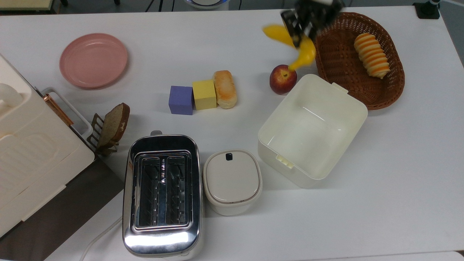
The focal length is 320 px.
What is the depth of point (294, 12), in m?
0.627
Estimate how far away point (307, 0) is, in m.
0.592
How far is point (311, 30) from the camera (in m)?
0.706
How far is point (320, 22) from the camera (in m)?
0.654
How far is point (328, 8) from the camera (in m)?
0.594
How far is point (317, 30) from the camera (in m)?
0.680
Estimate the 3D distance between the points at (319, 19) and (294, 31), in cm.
5.4
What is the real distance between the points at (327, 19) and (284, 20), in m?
0.118
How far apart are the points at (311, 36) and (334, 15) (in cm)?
6.5
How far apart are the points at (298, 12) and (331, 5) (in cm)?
6.2
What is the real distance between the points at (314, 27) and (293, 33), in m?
0.061
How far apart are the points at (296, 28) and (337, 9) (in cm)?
8.6
